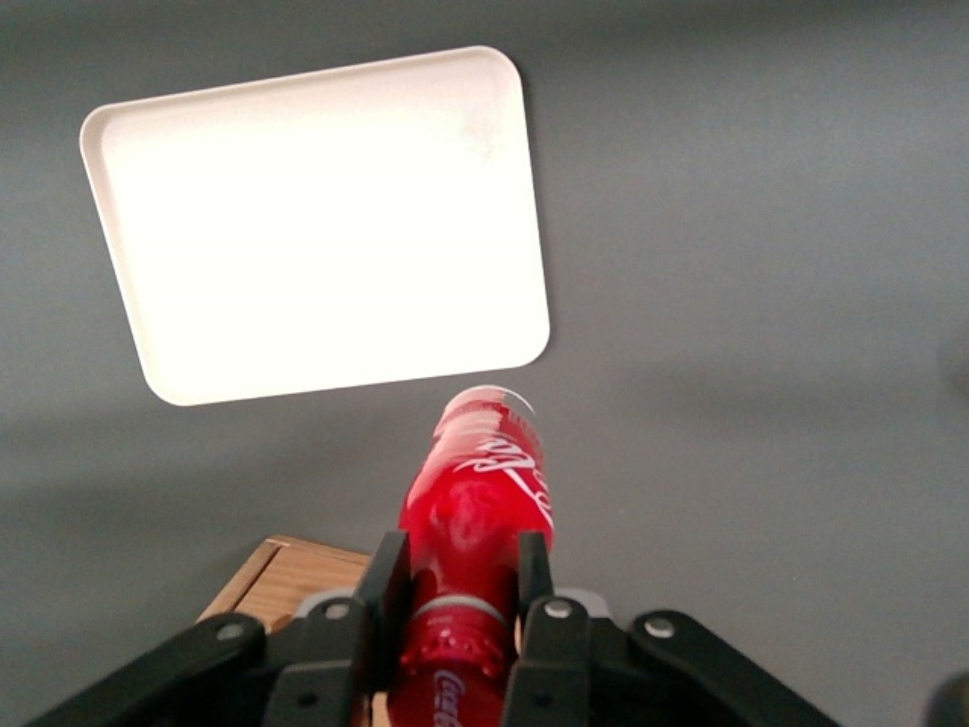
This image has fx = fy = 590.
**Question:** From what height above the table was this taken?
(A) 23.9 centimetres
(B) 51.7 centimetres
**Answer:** B

